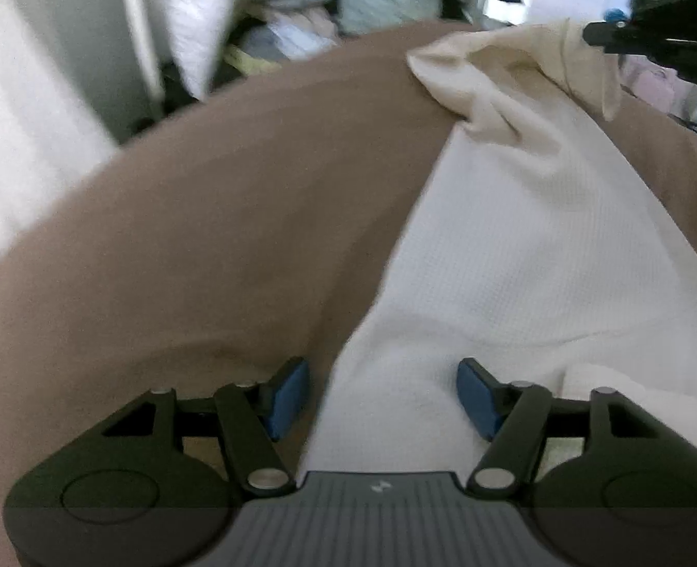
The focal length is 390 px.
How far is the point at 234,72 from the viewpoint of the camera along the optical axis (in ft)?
2.128

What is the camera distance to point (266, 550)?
45mm

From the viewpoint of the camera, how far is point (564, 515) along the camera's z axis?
1.75 inches

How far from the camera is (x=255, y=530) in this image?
48mm

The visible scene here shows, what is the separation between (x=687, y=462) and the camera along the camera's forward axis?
0.156 feet

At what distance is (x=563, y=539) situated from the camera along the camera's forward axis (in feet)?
0.133

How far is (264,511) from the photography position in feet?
0.171

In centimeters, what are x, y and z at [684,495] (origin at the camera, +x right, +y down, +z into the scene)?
(5.9, 3.8, 4.1)

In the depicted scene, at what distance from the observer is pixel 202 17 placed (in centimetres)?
46.4

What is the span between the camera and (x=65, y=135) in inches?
13.06
